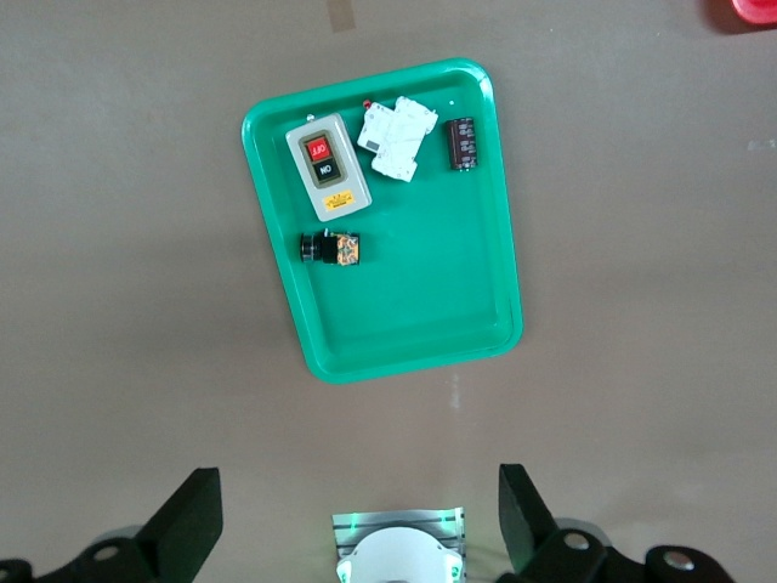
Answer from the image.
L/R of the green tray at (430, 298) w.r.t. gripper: Right.
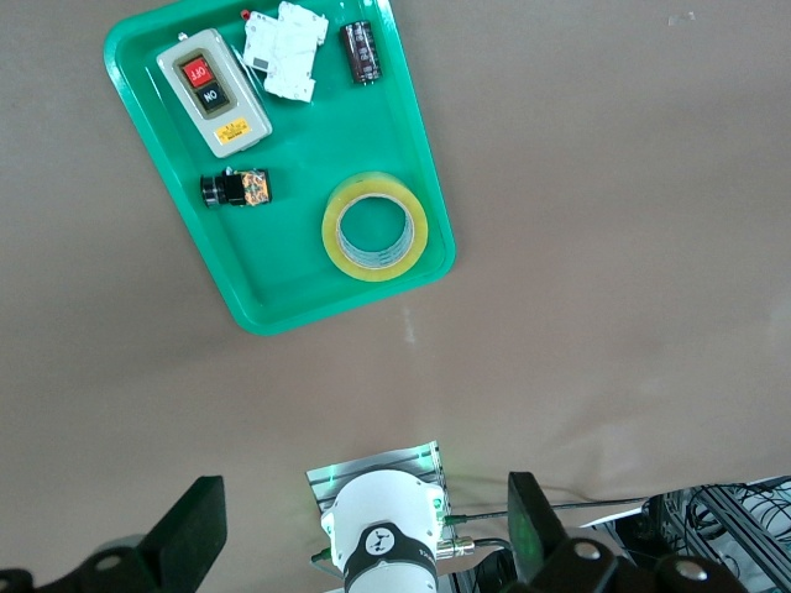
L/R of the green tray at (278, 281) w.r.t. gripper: Left.
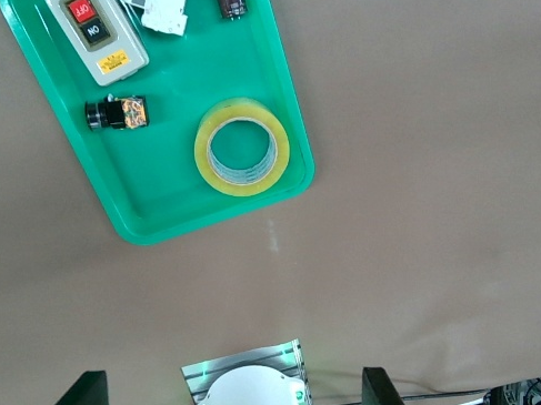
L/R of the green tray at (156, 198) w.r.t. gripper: Left.
